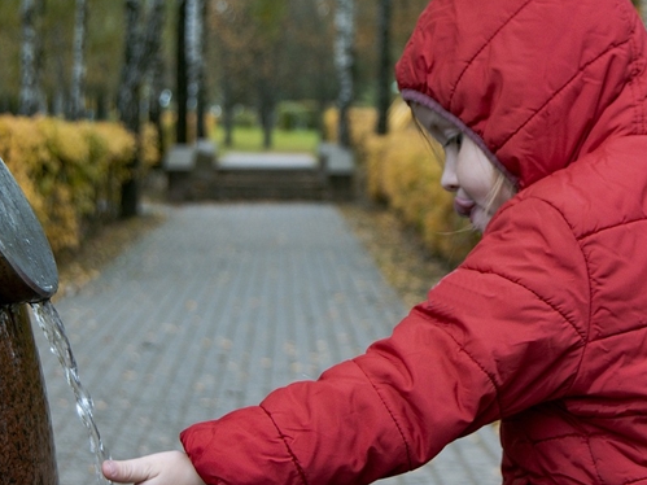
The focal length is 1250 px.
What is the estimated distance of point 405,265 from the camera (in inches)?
556

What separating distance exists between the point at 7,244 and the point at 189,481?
21.4 inches

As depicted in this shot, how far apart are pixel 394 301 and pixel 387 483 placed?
18.4 feet

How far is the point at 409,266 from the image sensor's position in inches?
551

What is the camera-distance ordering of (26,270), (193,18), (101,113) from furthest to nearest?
(101,113)
(193,18)
(26,270)

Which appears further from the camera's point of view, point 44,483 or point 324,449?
point 44,483

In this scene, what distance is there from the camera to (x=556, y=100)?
2000 mm

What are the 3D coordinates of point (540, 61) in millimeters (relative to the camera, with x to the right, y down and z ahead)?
(347, -290, 1996)

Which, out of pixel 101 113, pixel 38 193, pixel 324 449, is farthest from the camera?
pixel 101 113

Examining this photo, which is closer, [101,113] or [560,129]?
[560,129]

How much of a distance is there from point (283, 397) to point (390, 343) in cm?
18

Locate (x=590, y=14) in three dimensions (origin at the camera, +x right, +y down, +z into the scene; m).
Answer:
(0.44, -0.37, 2.03)

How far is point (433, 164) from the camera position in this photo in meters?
13.7

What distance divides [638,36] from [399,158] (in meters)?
14.9

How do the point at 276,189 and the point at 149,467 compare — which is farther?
the point at 276,189

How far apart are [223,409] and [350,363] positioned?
5.34 metres

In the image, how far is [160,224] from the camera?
63.1 ft

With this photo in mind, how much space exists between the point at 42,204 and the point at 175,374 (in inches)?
181

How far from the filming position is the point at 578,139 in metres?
2.04

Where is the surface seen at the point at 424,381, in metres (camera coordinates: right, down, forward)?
(0.15, 0.20, 1.80)

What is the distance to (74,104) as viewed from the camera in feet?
104

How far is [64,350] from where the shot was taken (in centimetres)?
246

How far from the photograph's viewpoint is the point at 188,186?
79.2 ft
